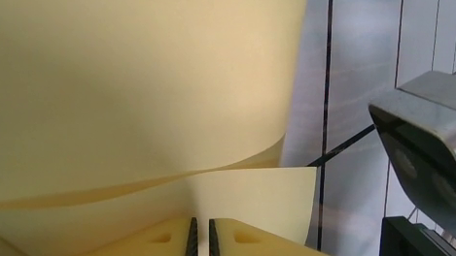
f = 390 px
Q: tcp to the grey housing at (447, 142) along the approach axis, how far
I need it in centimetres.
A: 1 centimetre.
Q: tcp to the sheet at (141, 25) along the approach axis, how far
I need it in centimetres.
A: 1 centimetre.
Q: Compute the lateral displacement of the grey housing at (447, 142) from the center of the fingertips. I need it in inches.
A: Right 2 inches.
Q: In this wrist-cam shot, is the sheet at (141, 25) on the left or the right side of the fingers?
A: Left.
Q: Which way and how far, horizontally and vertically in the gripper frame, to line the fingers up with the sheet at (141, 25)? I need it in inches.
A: You'd move 1 inch to the left and 2 inches up.
